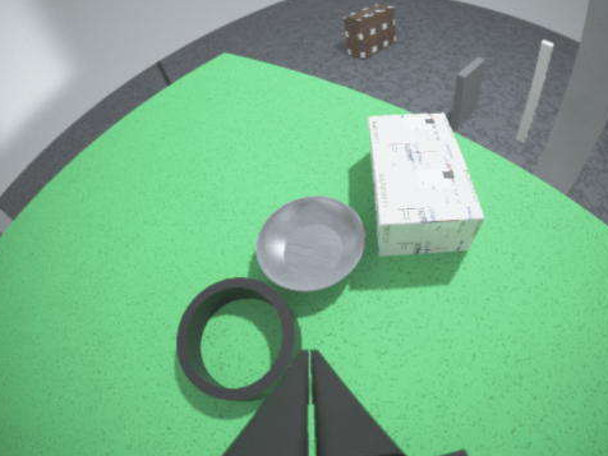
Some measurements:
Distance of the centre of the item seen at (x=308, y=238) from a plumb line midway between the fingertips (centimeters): 10.1 centimetres
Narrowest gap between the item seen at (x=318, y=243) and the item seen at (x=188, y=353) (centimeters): 0.5 centimetres
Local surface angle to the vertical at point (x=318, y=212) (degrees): 52°
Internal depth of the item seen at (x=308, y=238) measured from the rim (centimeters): 1.7 centimetres
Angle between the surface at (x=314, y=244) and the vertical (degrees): 90°
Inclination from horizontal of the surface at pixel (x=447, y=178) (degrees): 0°
